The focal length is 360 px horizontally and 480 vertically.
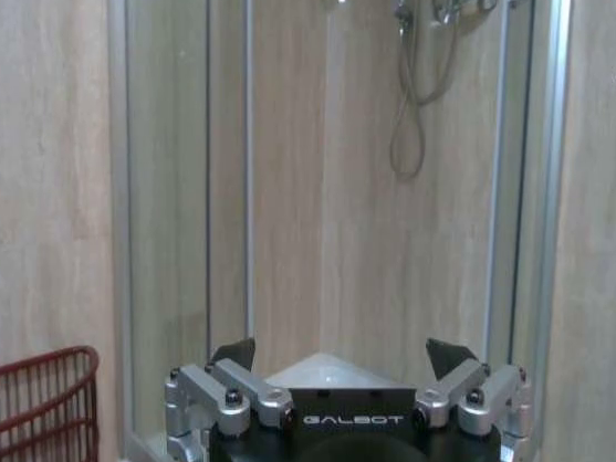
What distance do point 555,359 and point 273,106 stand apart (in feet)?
3.598

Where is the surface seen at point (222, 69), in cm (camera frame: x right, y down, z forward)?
(-15.8, -22.5, 66.9)

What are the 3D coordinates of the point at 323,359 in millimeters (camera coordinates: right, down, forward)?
(66, 419, 1552)

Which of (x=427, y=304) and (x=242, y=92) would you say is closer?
(x=242, y=92)

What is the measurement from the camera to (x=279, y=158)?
1357 millimetres

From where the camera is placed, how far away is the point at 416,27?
124.8 cm

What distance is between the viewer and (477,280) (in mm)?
1141

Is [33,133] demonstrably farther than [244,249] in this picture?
Yes

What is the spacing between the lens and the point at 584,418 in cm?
97.2

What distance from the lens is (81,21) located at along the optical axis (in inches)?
33.64

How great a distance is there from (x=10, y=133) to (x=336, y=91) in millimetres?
1068

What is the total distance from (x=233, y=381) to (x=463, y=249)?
1.163 metres

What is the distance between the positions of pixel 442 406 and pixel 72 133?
3.192ft

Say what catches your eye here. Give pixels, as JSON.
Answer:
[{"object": "hamper", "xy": [31, 423]}]

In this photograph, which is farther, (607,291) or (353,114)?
(353,114)

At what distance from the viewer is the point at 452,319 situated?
120.2 centimetres

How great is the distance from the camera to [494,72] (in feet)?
3.446

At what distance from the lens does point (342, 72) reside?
4.812 feet
